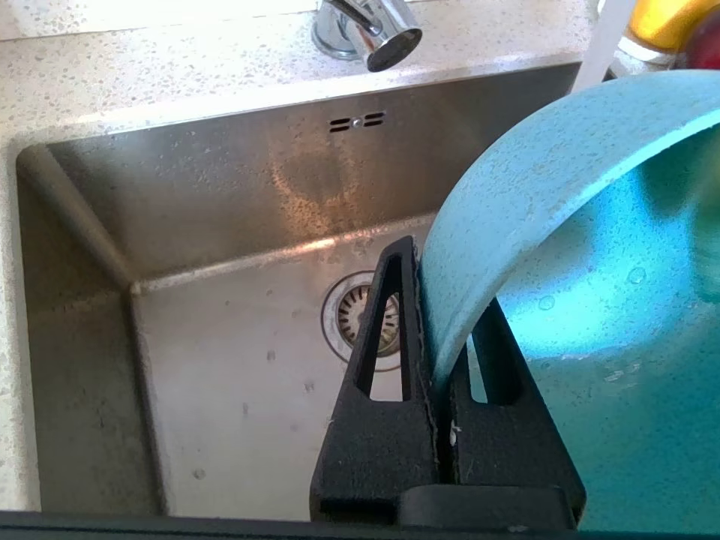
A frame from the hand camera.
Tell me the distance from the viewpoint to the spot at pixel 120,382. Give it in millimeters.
426 mm
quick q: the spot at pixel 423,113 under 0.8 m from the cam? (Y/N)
Y
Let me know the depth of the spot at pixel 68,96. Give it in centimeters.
36 cm
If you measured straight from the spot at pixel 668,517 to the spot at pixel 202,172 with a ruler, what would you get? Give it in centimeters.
39 cm
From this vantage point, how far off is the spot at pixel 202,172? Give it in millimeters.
421 mm
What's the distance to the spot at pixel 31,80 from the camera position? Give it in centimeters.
36 cm
